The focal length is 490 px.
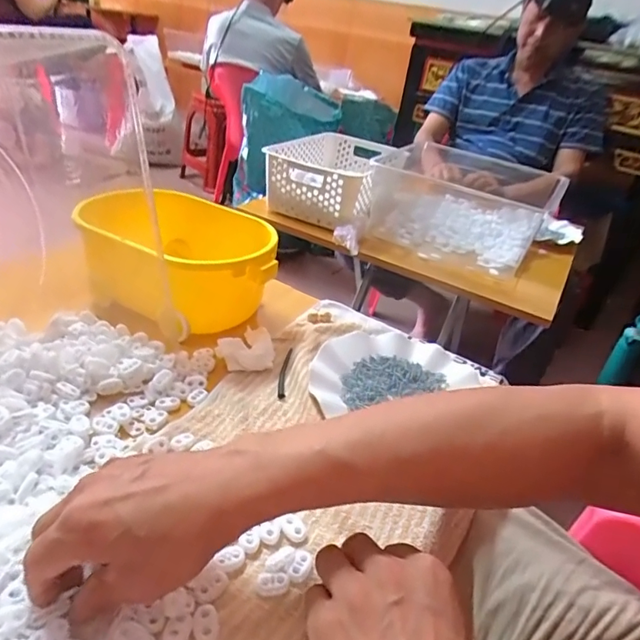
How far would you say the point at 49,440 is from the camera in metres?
0.385

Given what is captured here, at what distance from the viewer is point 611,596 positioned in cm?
40.6

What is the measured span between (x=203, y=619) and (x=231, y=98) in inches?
75.73

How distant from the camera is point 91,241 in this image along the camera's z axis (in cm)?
52.4

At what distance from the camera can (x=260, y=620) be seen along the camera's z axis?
0.311 m

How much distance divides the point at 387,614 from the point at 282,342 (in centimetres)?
35.3

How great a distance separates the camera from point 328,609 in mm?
264

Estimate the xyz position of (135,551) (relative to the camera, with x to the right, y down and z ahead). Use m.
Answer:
(-0.098, 0.123, 0.260)

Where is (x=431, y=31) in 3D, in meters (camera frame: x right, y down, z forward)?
(0.382, -0.986, 1.672)

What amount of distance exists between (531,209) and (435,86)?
1204 millimetres

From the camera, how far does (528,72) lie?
61.38 inches

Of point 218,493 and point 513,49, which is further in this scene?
point 513,49

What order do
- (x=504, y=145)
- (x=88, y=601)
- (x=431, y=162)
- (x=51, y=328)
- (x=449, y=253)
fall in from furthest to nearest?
1. (x=504, y=145)
2. (x=431, y=162)
3. (x=449, y=253)
4. (x=51, y=328)
5. (x=88, y=601)

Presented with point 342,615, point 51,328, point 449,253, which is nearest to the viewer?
point 342,615

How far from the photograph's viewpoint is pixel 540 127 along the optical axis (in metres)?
1.467

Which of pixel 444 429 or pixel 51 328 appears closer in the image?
pixel 444 429

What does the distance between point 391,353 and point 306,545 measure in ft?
0.847

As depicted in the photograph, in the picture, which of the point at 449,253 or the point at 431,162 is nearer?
the point at 449,253

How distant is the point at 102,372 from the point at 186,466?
207 mm

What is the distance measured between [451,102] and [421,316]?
2.239 feet

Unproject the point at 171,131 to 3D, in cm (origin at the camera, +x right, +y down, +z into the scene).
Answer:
(-81.6, -103.1, 268.7)

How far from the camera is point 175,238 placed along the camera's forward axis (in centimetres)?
67.5

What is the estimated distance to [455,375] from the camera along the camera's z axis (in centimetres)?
54.4
